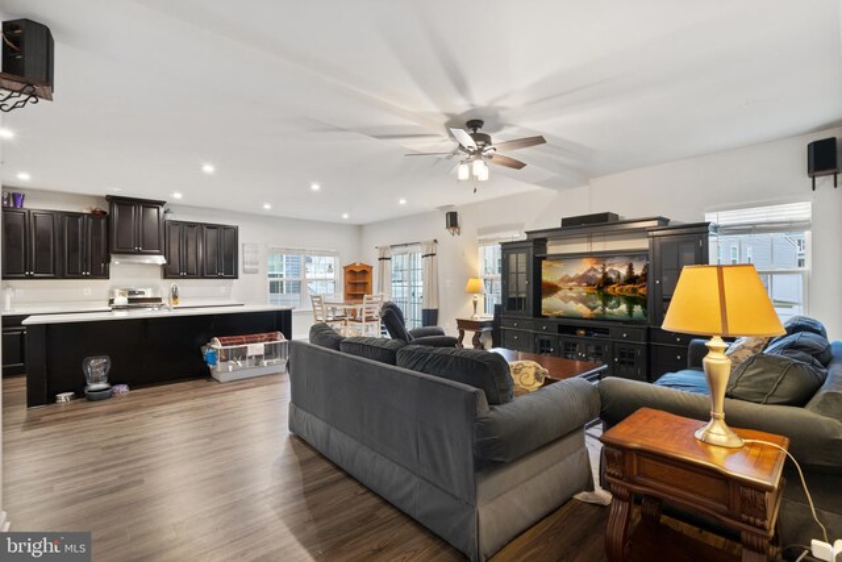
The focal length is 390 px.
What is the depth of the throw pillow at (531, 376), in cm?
238.3
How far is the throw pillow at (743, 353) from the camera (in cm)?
276.2
